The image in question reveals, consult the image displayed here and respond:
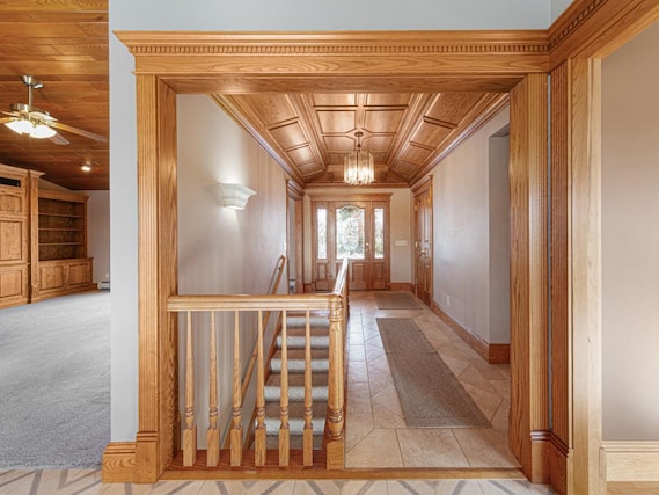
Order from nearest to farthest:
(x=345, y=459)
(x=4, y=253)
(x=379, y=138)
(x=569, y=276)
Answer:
(x=569, y=276)
(x=345, y=459)
(x=379, y=138)
(x=4, y=253)

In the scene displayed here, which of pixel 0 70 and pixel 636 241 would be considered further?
pixel 0 70

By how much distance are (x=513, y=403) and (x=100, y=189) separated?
30.8 ft

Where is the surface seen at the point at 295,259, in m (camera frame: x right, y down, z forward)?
(-0.72, 0.26, 6.90)

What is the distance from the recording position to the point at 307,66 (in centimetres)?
161

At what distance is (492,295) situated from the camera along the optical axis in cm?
313

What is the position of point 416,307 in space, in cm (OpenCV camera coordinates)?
(160, 110, 556)

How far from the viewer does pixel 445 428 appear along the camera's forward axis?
199 cm

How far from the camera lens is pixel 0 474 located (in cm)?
170

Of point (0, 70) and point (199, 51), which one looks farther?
point (0, 70)

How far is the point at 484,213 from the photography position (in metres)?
3.29

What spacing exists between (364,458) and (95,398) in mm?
2172

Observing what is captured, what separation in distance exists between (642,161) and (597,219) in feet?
1.77

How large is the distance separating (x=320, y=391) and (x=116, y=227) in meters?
2.66

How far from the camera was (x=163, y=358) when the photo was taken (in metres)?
1.65

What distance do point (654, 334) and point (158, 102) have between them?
2877 mm

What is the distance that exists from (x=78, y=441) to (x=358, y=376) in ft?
6.65

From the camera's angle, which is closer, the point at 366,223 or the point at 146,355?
the point at 146,355

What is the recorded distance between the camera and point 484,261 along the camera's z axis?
3.27m

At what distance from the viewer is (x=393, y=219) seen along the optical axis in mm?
7276

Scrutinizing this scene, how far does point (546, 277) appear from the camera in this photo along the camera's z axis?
153 centimetres

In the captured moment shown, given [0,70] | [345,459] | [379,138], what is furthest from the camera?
[379,138]

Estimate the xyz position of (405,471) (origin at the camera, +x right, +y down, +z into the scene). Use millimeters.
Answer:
(404, 1167, 1599)
